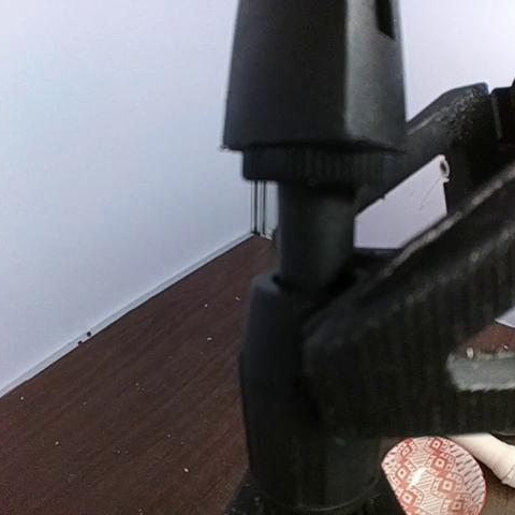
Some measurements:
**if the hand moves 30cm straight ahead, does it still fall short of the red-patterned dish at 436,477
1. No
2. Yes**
1

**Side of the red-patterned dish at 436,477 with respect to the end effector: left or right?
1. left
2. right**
2

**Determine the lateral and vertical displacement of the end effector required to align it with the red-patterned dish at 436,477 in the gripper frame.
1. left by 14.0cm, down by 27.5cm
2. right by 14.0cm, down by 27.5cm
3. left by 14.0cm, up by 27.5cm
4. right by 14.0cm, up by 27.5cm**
2

